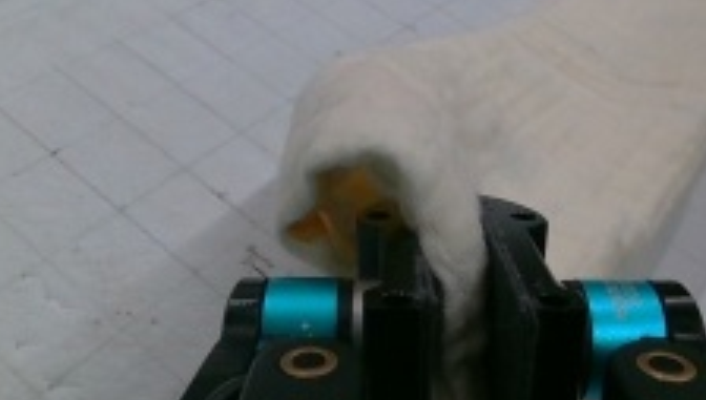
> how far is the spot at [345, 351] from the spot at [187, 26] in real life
about 158 millimetres
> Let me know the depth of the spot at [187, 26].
about 207 millimetres
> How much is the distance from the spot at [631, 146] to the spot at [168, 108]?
about 126 millimetres
